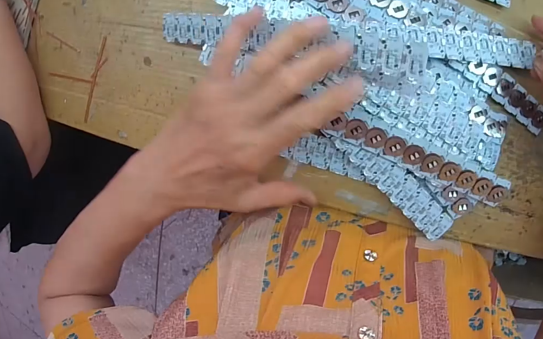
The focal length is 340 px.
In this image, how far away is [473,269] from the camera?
10.08 inches

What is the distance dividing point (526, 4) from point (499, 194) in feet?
0.66

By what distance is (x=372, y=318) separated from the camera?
0.22 metres

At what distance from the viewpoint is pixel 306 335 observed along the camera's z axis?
20.9cm

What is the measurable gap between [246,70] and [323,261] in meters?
0.17

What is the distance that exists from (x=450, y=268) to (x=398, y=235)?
0.06 m

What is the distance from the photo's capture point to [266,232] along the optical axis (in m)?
0.30

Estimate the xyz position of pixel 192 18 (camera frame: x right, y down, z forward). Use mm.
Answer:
(-78, -139, 285)

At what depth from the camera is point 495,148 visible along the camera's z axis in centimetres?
26.9

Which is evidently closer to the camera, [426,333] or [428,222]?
[426,333]

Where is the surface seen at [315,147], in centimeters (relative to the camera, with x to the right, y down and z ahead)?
(4.1, -2.1, 31.1)

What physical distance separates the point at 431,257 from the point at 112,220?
0.950 feet

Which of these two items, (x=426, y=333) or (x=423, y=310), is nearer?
(x=426, y=333)

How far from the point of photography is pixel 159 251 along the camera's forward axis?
51.09 inches

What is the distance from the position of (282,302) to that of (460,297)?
148 mm

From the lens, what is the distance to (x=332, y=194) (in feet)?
1.05

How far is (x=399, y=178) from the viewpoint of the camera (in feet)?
0.94

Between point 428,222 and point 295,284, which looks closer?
point 295,284

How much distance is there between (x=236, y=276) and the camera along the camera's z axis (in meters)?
0.26

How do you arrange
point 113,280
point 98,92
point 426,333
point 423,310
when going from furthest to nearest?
point 98,92, point 113,280, point 423,310, point 426,333

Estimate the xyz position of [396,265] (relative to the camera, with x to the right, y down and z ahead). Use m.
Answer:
(0.109, 0.087, 0.276)

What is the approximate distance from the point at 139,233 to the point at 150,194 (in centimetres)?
4.4

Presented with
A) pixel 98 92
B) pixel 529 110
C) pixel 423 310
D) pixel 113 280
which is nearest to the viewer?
pixel 423 310
